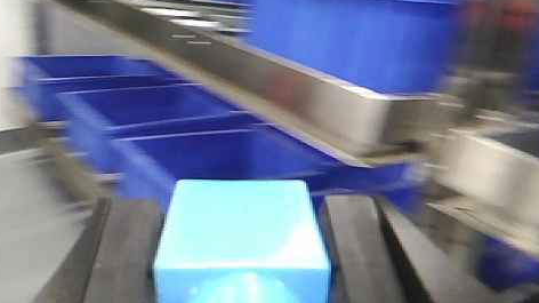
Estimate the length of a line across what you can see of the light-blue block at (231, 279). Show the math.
Physical span ≈ 2.8 cm
Edges: (155, 279), (329, 279)
Apparent span = 329 − 155 = 174 px
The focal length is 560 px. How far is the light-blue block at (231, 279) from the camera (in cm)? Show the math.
Distance = focal length × physical span / apparent span = 560 × 2.8 / 174 = 9.0 cm
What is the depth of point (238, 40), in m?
1.00
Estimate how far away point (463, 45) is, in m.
0.78
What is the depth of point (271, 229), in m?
0.10
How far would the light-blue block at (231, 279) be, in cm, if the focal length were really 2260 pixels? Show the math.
Distance = focal length × physical span / apparent span = 2260 × 2.8 / 174 = 36.4 cm
